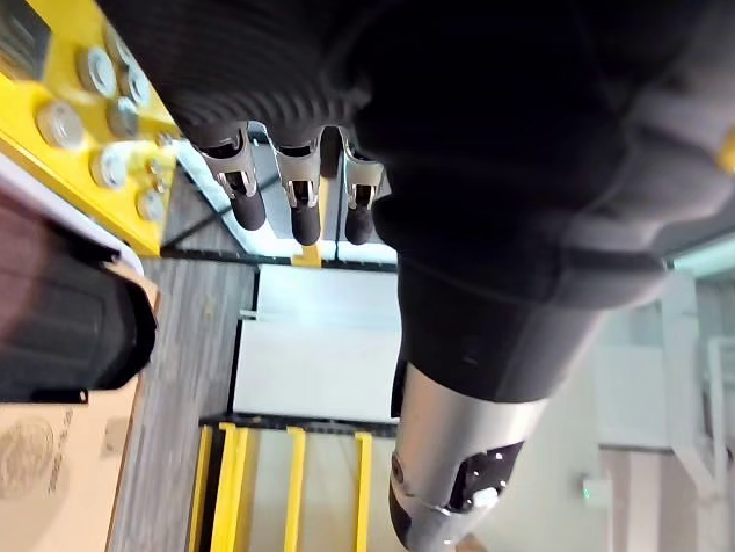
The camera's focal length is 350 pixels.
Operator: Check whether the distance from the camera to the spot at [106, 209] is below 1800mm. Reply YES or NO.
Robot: YES
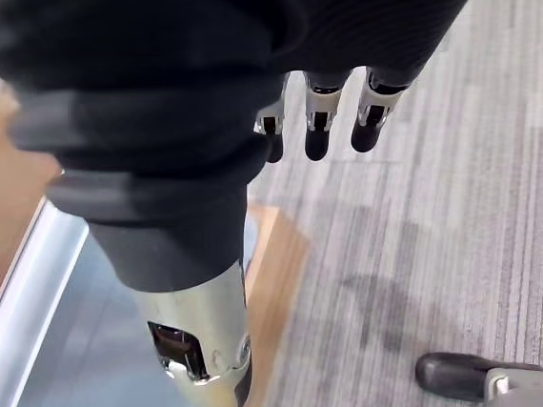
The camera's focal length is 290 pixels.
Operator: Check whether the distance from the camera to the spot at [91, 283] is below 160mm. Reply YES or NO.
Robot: NO
